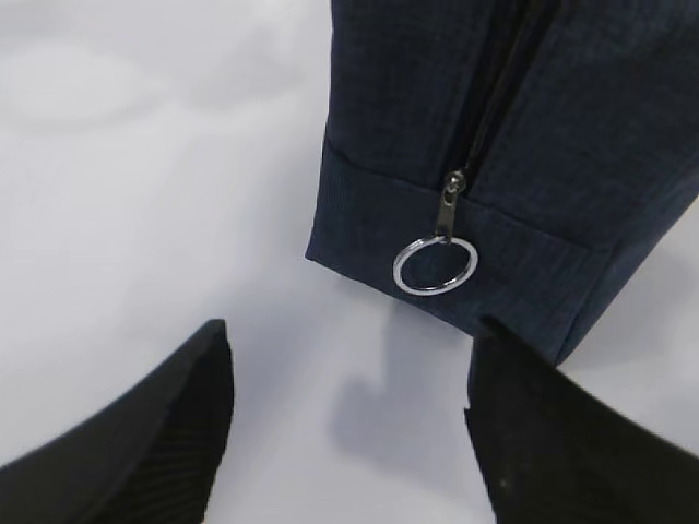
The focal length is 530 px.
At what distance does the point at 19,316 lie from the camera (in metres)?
0.274

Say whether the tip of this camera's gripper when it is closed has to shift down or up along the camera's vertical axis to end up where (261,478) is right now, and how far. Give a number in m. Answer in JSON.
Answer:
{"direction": "down", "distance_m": 0.068}

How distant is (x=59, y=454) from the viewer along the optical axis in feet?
0.228

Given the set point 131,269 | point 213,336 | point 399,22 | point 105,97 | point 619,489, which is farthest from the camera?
point 105,97

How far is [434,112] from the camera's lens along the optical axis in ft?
0.506

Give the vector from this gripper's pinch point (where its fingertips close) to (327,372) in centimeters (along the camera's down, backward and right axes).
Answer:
(3.2, -11.3, -1.0)

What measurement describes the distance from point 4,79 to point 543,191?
0.413m

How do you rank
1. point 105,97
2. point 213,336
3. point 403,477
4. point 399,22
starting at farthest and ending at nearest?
1. point 105,97
2. point 403,477
3. point 399,22
4. point 213,336

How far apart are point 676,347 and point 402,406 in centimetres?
11.4

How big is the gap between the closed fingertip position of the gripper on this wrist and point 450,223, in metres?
0.072

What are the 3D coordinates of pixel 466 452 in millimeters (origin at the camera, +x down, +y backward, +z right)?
(81, -208, 44)

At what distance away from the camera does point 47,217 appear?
1.022 feet

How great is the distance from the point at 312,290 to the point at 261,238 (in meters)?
0.044

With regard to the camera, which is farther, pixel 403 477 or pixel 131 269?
pixel 131 269

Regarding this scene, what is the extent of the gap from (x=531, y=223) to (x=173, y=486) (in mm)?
126

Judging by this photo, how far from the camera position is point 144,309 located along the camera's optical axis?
266mm

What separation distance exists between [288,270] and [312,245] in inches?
1.50

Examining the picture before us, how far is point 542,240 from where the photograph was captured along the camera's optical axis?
170 millimetres

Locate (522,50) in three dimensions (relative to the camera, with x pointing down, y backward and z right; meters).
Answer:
(-0.046, -0.129, 0.041)

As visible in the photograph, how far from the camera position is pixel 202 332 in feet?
0.354

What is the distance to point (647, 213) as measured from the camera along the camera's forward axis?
0.494 feet

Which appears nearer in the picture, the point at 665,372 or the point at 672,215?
the point at 672,215

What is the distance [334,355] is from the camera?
0.238m

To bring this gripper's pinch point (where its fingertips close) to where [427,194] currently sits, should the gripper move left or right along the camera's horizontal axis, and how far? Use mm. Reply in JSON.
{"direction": "right", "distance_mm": 26}

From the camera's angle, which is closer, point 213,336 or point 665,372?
point 213,336

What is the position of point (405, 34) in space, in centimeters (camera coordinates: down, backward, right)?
(-5.3, -13.8, 1.4)

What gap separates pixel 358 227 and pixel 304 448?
0.093 metres
